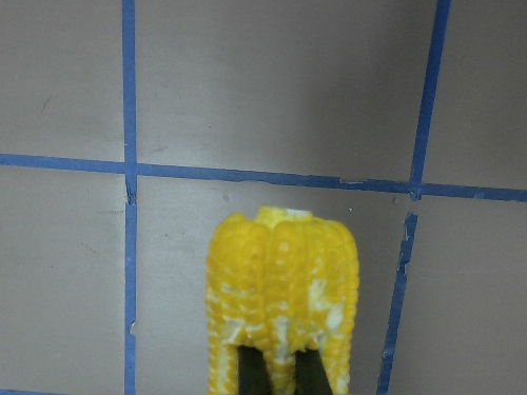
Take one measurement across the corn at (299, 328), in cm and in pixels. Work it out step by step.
Real span ≈ 4.6 cm
Endpoints: (209, 328), (352, 328)
Span in pixels = 352 − 209 = 143 px
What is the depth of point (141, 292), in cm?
44.4
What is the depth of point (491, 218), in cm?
41.0
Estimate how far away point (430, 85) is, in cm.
38.3
